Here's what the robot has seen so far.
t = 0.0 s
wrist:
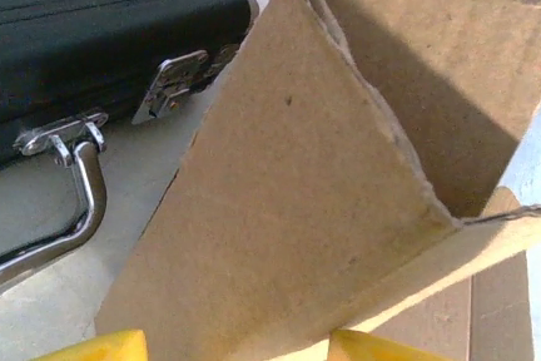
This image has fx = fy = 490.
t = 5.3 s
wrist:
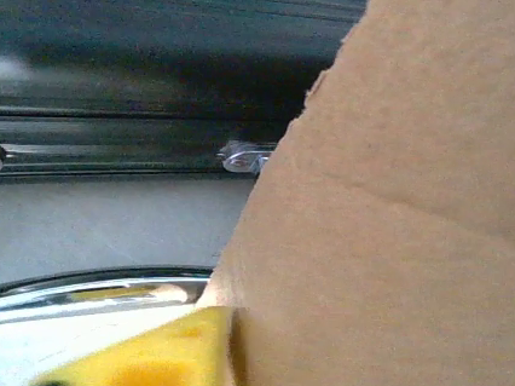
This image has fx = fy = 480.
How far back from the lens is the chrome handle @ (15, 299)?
4.7 in

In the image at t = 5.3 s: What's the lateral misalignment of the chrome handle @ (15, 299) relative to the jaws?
left by 2.4 in

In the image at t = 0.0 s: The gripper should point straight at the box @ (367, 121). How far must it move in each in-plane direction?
right by 0.7 in, up by 2.0 in

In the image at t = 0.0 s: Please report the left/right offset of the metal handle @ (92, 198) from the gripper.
left by 2.1 in

